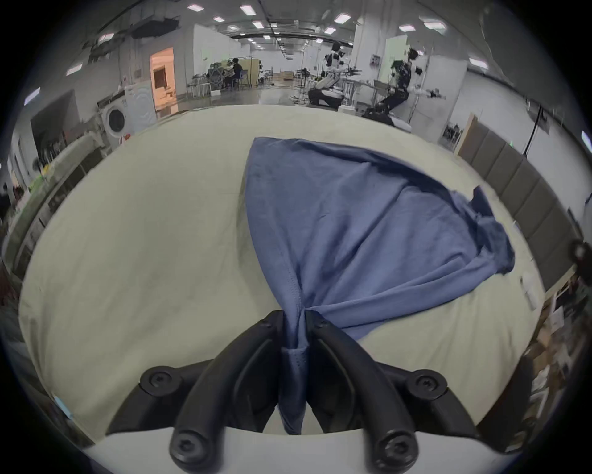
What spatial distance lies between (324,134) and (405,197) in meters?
0.323

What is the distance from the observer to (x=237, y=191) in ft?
0.775

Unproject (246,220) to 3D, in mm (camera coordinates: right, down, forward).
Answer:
(-59, -21, 203)

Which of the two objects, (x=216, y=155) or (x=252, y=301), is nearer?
(x=252, y=301)

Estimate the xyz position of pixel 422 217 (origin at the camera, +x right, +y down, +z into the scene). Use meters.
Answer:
(0.185, -0.030, 0.213)

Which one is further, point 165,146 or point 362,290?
point 165,146

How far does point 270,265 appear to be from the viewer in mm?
150

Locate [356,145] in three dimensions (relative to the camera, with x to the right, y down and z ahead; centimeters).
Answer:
(16.4, -24.9, 41.4)

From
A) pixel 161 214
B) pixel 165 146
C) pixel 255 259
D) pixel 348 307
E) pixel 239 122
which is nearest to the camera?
pixel 348 307

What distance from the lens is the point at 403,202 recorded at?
0.745ft

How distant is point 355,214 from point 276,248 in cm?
10.4

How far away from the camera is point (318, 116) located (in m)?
0.595

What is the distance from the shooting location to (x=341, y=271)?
0.160 meters

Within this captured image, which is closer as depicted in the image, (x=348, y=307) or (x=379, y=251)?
(x=348, y=307)

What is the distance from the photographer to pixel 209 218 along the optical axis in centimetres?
20.0

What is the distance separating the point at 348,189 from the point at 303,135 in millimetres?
281

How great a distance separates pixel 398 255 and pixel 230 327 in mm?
181

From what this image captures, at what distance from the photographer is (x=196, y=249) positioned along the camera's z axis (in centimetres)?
16.9

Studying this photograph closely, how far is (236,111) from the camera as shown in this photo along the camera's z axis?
58.0 centimetres

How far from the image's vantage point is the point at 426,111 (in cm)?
190.3

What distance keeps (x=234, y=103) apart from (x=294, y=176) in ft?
13.487

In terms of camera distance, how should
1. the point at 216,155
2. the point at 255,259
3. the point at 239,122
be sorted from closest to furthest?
1. the point at 255,259
2. the point at 216,155
3. the point at 239,122

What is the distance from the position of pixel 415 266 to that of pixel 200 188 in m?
0.312
